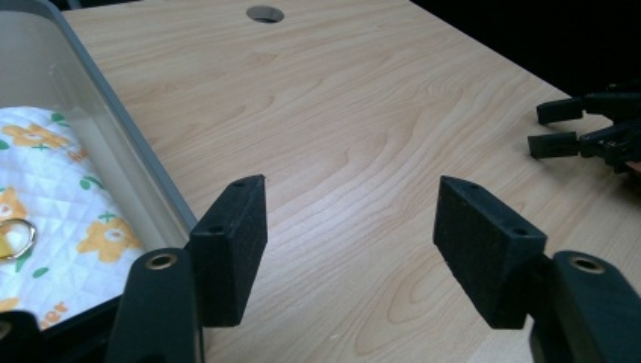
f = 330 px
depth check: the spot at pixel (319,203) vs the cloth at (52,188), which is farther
The spot at pixel (319,203) is deeper.
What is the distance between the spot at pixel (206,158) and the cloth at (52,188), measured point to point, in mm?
About 103 mm, straight-line.
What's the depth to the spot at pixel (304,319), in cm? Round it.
Estimated at 20 cm.
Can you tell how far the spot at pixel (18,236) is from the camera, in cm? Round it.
Roughly 18 cm.
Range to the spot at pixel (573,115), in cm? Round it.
Roughly 35 cm.
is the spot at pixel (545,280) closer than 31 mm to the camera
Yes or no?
no
